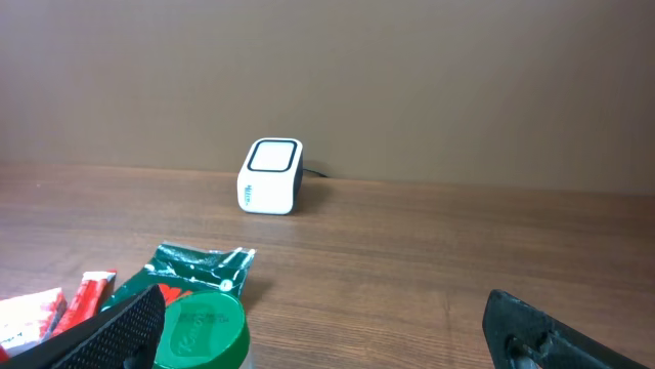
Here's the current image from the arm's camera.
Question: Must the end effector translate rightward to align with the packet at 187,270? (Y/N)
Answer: N.

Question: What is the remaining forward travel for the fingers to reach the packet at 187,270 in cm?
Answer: Around 23.1 centimeters.

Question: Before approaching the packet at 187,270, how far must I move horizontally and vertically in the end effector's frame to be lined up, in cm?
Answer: Left by 15.8 centimeters and down by 17.6 centimeters.

